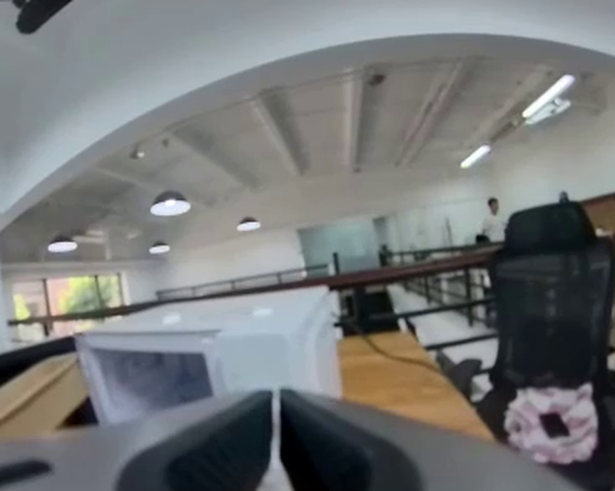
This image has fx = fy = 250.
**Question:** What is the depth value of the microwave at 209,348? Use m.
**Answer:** Roughly 0.27 m

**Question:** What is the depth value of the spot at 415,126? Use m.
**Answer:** Roughly 4.36 m

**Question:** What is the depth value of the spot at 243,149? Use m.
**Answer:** Roughly 4.47 m

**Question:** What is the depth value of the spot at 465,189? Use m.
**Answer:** Roughly 5.14 m

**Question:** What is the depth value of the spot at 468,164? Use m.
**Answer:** Roughly 5.24 m

